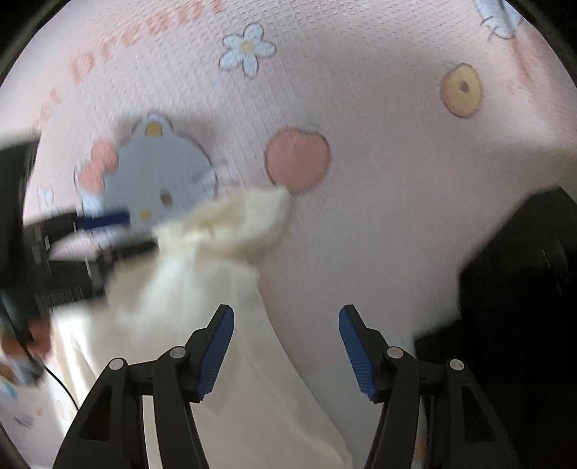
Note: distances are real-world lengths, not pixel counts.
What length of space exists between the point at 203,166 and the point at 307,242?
5.59 inches

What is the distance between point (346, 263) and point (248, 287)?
9.2cm

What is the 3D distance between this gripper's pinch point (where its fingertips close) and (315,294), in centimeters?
6.0

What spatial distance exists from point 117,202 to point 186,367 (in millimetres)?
262

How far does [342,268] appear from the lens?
183 mm

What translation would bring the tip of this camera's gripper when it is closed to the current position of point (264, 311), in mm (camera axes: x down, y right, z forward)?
(22, -22, 65)

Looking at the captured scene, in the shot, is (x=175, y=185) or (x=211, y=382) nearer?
(x=211, y=382)

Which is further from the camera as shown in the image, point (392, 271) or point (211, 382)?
point (392, 271)

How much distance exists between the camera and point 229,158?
0.722 ft

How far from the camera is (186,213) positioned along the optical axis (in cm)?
22.2

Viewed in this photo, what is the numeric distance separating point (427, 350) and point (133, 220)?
1.105 ft

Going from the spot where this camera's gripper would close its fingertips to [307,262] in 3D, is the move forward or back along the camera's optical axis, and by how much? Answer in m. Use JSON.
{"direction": "forward", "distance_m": 0.064}

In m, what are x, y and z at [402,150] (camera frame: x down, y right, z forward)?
(-0.095, 0.113, 0.182)

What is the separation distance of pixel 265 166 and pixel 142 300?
204mm

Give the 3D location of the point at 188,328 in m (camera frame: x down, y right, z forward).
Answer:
(0.085, -0.104, 0.203)

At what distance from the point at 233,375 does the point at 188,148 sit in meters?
0.25

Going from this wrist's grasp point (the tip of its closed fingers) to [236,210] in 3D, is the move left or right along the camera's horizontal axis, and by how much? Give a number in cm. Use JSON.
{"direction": "left", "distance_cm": 5.2}

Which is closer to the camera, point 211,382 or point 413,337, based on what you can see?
point 211,382

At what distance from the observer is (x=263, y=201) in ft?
0.70

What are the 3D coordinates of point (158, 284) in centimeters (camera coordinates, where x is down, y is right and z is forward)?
(4.1, -14.2, 21.3)

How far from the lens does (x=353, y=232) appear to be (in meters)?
0.19

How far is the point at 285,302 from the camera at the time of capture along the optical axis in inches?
7.50

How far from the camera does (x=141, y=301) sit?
0.21 m

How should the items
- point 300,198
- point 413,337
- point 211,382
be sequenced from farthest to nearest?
point 300,198 → point 413,337 → point 211,382

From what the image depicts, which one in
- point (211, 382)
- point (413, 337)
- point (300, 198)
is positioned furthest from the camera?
point (300, 198)

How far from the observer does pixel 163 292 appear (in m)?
0.21

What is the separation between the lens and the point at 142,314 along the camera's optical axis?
206mm
